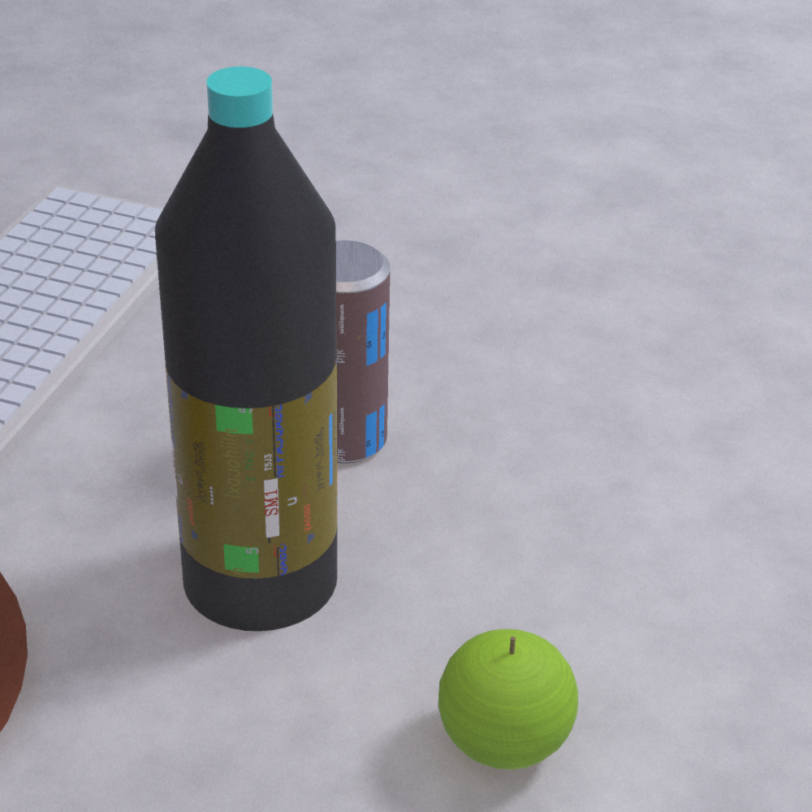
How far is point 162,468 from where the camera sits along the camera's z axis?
1.042m

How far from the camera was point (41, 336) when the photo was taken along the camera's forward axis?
3.675 ft

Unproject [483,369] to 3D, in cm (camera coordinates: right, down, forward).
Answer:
(5.2, -2.5, 113.0)

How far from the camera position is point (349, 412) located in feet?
3.345

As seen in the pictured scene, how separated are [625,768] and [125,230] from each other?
1.902 feet

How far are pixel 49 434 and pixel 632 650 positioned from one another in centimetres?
39.2

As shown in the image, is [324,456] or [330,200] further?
[330,200]

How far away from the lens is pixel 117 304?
115.7 cm

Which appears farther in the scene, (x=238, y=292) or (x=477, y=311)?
(x=477, y=311)

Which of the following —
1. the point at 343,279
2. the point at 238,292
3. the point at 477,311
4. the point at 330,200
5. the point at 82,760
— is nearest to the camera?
the point at 238,292

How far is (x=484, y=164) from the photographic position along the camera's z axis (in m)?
1.349

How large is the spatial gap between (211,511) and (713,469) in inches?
13.27

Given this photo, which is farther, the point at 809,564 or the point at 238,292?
the point at 809,564

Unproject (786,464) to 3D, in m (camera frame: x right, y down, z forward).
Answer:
(0.238, 0.036, 1.058)

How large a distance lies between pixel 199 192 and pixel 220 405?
111mm

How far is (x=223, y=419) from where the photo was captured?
0.844 meters

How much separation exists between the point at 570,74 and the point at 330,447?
2.269 feet

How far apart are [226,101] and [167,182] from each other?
0.559 meters

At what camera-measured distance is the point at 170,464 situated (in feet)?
3.428

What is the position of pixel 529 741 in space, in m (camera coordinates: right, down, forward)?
(0.060, 0.163, 0.823)

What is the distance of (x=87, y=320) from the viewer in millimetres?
1136

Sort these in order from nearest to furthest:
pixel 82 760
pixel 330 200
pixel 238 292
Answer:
pixel 238 292
pixel 82 760
pixel 330 200

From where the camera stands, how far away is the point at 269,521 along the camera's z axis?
2.902 feet
